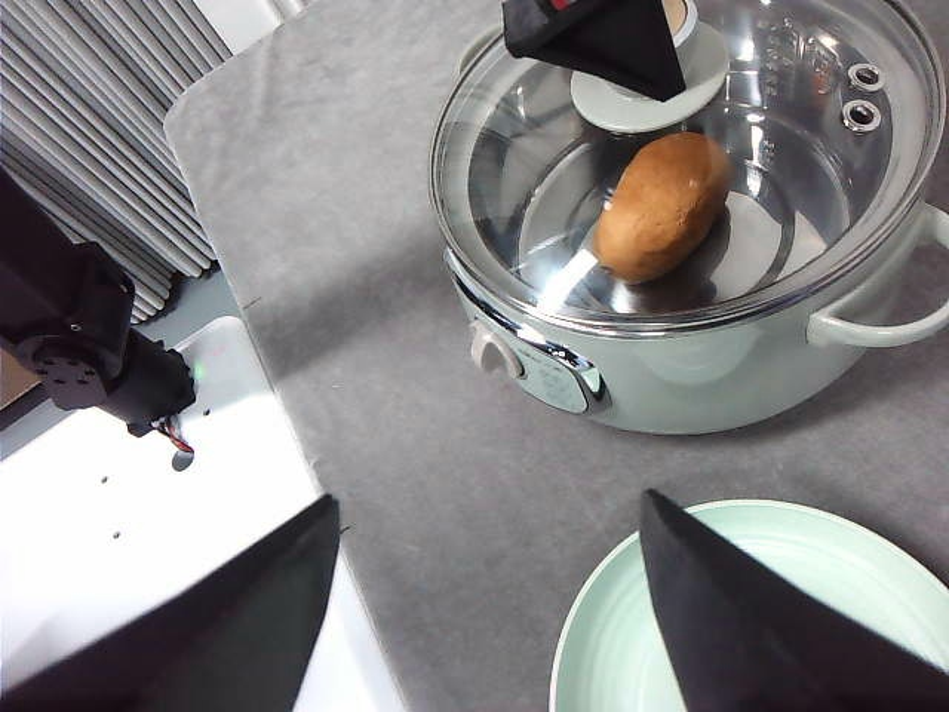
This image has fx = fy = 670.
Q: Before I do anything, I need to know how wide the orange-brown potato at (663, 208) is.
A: It measures about 2.2 in.
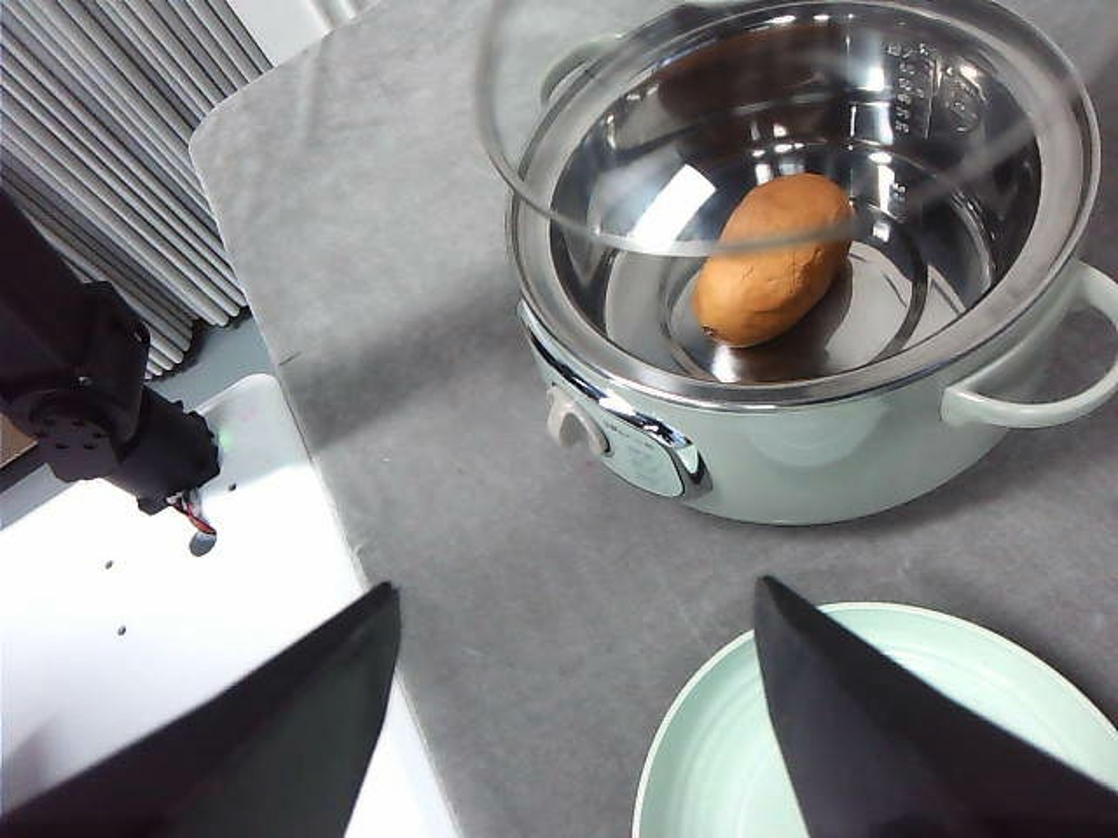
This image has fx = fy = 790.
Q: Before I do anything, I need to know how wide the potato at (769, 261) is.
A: It measures about 2.2 in.
